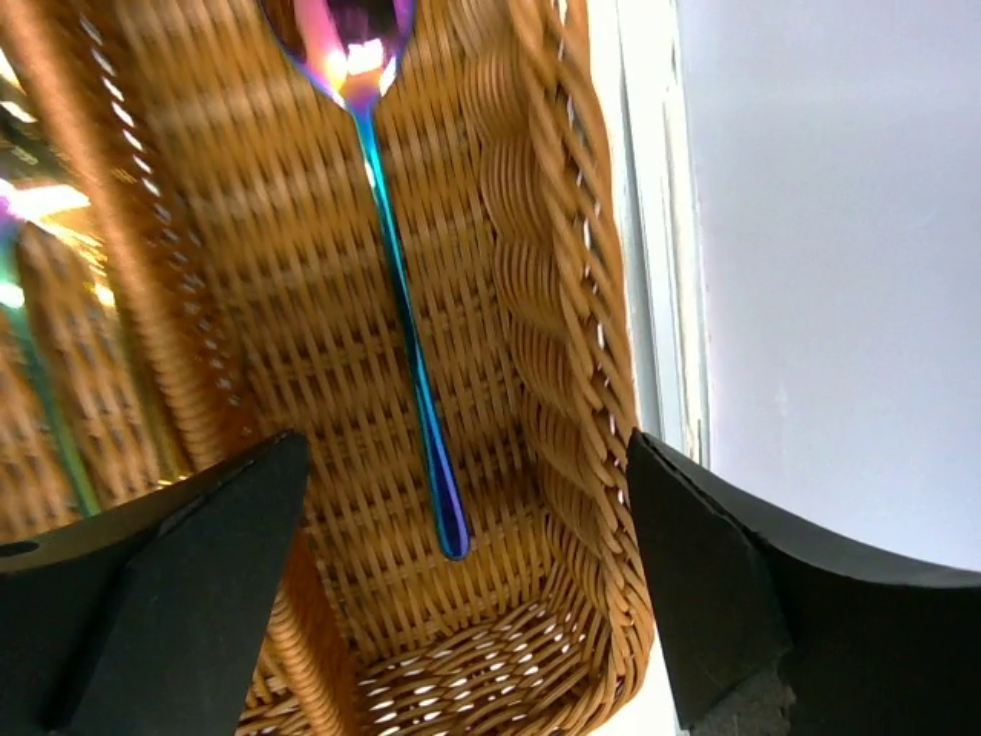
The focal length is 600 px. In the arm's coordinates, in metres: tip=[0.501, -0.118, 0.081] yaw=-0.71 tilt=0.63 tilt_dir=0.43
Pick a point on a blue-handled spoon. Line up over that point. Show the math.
Blue-handled spoon: pixel (402, 307)
Where the gripper would land: (427, 381)
Offset right in the picture: about -0.007 m
Offset up in the picture: about 0.025 m
Picture right, in the arm's axes = (cos(yaw), sin(yaw)) = (cos(-0.71), sin(-0.71)) = (0.758, -0.652)
Picture up, in the arm's axes = (-sin(yaw), cos(yaw)) = (0.652, 0.758)
Move = offset right * picture right + offset up * picture up = -0.007 * (0.758, -0.652) + 0.025 * (0.652, 0.758) = (0.011, 0.024) m
Target = tip + move = (0.501, -0.118) + (0.011, 0.024) = (0.512, -0.094) m
Distance to move = sqrt(0.011^2 + 0.024^2) = 0.026 m
Lined up already (within 0.02 m)? 0.026 >= 0.02, so no
